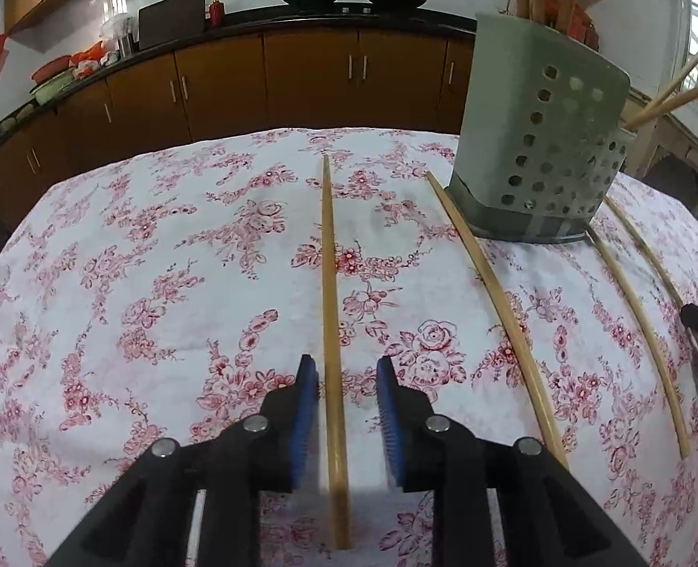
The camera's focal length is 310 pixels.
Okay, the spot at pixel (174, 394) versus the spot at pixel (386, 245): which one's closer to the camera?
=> The spot at pixel (174, 394)
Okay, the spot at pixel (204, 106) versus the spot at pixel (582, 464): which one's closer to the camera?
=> The spot at pixel (582, 464)
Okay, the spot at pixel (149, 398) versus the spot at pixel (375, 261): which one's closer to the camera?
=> The spot at pixel (149, 398)
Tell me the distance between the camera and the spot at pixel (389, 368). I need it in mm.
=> 109 mm
